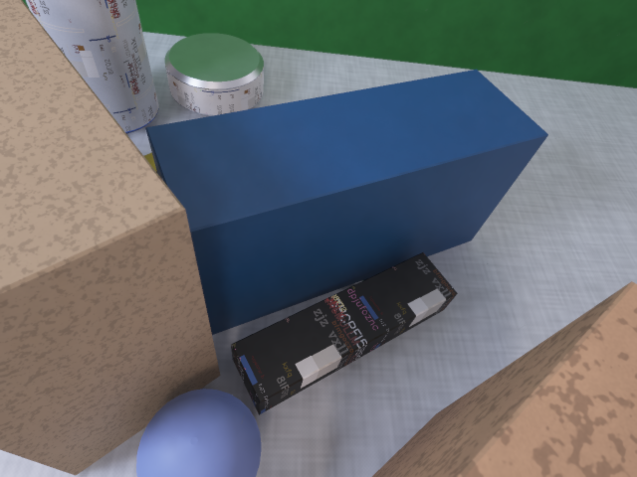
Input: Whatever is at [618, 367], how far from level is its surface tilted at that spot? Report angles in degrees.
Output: 0 degrees
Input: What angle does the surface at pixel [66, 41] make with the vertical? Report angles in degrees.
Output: 0 degrees
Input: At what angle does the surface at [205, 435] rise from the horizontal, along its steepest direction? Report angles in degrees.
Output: 9 degrees
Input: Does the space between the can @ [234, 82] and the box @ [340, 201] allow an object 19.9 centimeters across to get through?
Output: no
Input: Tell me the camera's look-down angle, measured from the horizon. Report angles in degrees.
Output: 53 degrees
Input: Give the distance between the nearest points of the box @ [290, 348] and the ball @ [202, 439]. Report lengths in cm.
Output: 0.6 centimeters
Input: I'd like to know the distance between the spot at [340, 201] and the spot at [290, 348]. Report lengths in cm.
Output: 8.6 centimeters
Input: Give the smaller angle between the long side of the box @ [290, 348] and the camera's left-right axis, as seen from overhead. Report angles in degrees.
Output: 31 degrees
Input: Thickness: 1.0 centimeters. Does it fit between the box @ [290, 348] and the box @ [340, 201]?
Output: no
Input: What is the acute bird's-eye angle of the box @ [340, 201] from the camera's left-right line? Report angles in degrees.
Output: 25 degrees
